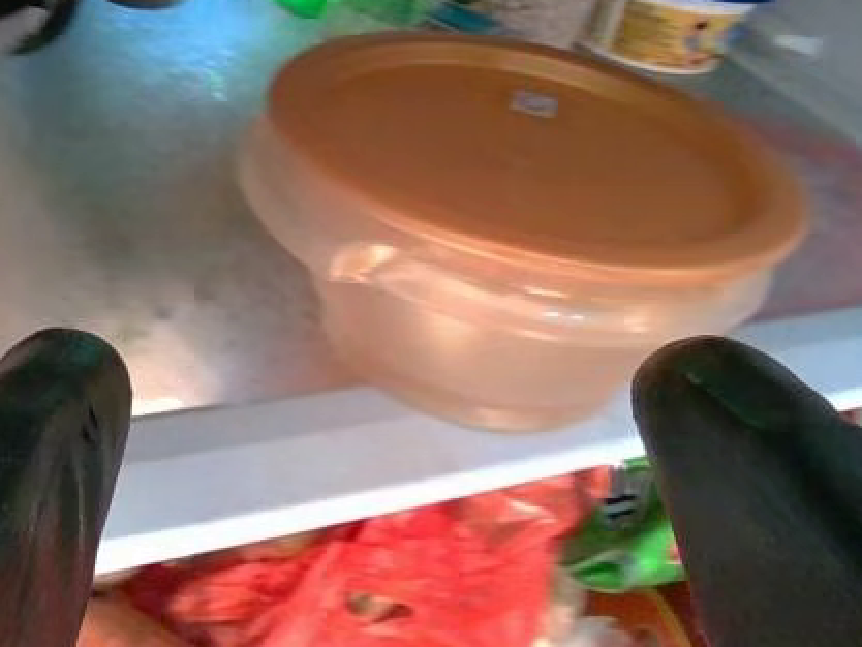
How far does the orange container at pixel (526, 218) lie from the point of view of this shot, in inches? approximately 7.0 in
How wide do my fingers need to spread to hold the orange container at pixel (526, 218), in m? approximately 0.120 m
